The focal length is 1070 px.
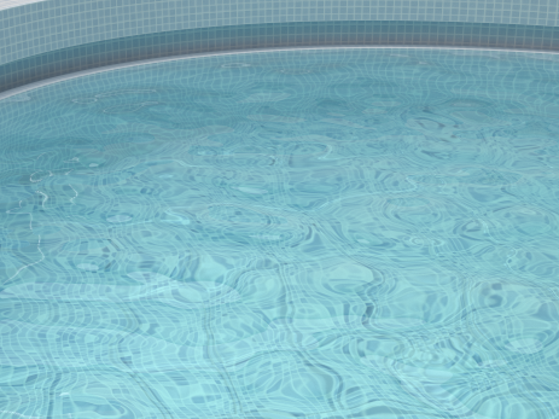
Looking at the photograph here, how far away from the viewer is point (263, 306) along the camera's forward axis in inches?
103

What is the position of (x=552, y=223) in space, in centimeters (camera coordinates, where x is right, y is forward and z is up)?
(79, 307, -4)

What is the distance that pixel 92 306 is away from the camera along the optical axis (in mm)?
2603

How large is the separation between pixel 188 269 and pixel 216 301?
19 cm

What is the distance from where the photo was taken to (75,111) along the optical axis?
13.0 ft

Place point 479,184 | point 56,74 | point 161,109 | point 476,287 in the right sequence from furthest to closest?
1. point 56,74
2. point 161,109
3. point 479,184
4. point 476,287

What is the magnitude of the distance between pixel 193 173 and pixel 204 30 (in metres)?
1.50

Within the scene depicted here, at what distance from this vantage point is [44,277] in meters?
2.74

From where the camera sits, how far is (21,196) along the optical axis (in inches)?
127

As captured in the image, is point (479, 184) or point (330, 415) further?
point (479, 184)

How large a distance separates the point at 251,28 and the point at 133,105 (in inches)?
38.8

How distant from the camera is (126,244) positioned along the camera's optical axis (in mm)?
2919

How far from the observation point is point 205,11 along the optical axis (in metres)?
4.60

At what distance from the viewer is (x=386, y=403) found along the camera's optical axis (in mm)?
2217

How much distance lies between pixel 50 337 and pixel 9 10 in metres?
1.90

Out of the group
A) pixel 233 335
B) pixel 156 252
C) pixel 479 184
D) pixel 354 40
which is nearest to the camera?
pixel 233 335

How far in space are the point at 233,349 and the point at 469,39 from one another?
9.70 feet

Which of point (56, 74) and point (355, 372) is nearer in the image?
point (355, 372)

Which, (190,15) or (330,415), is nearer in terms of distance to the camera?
(330,415)

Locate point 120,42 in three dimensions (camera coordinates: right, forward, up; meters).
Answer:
(-0.67, 4.56, 0.70)

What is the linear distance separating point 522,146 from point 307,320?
1.46 meters

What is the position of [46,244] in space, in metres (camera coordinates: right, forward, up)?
(-0.61, 2.92, -0.09)

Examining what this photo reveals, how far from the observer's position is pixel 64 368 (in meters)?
2.35
